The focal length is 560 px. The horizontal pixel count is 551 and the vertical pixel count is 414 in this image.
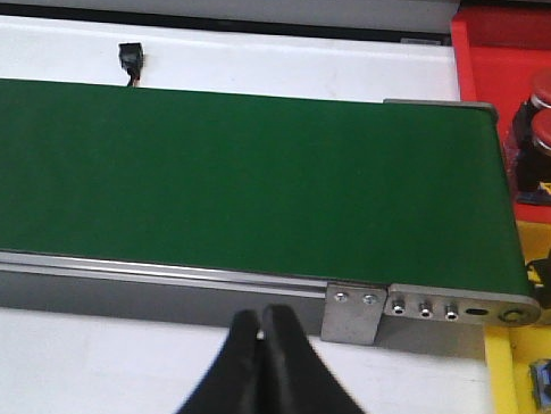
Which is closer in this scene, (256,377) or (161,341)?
(256,377)

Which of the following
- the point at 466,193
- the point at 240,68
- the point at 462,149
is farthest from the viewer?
the point at 240,68

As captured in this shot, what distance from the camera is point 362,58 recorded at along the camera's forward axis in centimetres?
53.6

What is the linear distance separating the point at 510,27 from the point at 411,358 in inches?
13.31

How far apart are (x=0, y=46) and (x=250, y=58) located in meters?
0.25

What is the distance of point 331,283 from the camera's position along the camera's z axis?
1.012ft

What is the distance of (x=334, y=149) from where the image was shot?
369 mm

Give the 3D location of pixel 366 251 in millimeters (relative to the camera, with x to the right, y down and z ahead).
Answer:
(51, 25, 319)

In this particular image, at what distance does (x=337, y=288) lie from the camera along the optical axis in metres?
0.31

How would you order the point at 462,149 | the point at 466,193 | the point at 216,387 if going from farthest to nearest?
the point at 462,149 > the point at 466,193 > the point at 216,387

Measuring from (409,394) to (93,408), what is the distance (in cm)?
18.8

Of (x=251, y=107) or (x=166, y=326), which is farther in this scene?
(x=251, y=107)

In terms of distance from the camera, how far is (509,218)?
0.34m

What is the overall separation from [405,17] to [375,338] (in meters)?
0.33

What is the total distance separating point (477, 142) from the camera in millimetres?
372

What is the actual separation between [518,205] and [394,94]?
0.16 meters

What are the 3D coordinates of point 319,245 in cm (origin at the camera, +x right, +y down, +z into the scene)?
(2.5, 2.2, 32.2)

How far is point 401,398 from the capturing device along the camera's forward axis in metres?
0.34

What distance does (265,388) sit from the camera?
90 millimetres

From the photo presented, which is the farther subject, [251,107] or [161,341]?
[251,107]

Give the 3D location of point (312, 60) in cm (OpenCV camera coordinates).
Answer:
(3.6, -13.9, 53.4)

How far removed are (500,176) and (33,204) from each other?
11.37 inches

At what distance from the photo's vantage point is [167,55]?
539 mm
